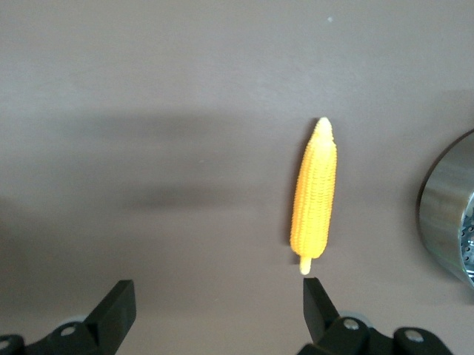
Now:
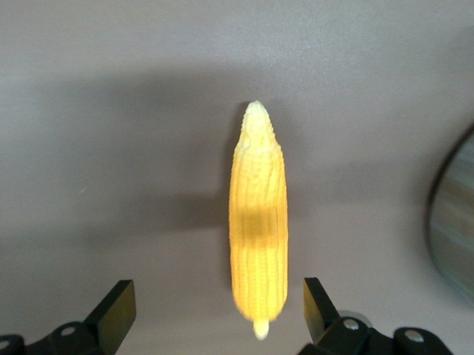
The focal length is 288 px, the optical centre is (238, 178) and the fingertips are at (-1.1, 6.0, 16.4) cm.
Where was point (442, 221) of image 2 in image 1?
[427, 214]
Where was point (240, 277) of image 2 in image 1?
[300, 225]
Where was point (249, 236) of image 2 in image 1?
[311, 197]
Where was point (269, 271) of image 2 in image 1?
[320, 221]
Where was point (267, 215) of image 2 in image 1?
[324, 184]
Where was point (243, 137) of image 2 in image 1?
[315, 136]
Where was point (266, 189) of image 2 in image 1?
[326, 168]
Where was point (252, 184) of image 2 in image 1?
[318, 164]
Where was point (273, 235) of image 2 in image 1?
[327, 196]
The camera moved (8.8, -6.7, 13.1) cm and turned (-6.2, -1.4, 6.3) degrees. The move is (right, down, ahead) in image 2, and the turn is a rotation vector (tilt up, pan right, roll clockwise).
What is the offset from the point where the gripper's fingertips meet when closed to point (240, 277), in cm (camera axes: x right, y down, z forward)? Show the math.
Match in image 1: (300, 225)
Lens distortion: small
Without the rotation = (300, 225) rotated by (6.2, 1.4, -6.3) degrees = (310, 186)
Parallax in y = 186 - 277 = -91 px
Pixels from centre = 186 - 178 = 8 px
Depth = (focal length * move down - pixels from centre * move ahead) / parallax = (288 * (-6.7) - 8 * 13.1) / (-91) = (-1929.6 - 104.8) / (-91) = -2034.4 / (-91) = 22.4 cm
Right of the camera = (x - centre x) * depth / focal length = (240 - 238) * 22.4 / 288 = 0.2 cm
Down from the camera = (y - centre y) * depth / focal length = (277 - 178) * 22.4 / 288 = 7.7 cm
Offset = (right, down, depth) - fingertips = (0.2, 7.7, 22.4) - (-1.1, 6.0, 16.4) = (1.3, 1.7, 6.0) cm
Between the fingers? no
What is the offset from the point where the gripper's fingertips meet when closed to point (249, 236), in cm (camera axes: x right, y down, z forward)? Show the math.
Match in image 1: (311, 197)
Lens distortion: small
Without the rotation = (311, 197) rotated by (6.2, 1.4, -6.3) degrees = (318, 157)
Parallax in y = 157 - 236 = -79 px
Pixels from centre = 157 - 178 = -21 px
Depth = (focal length * move down - pixels from centre * move ahead) / parallax = (288 * (-6.7) - (-21) * 13.1) / (-79) = (-1929.6 - (-275.1)) / (-79) = -1654.5 / (-79) = 20.9 cm
Right of the camera = (x - centre x) * depth / focal length = (249 - 238) * 20.9 / 288 = 0.8 cm
Down from the camera = (y - centre y) * depth / focal length = (236 - 178) * 20.9 / 288 = 4.2 cm
Offset = (right, down, depth) - fingertips = (0.8, 4.2, 20.9) - (-1.1, 6.0, 16.4) = (1.9, -1.8, 4.5) cm
Between the fingers? no
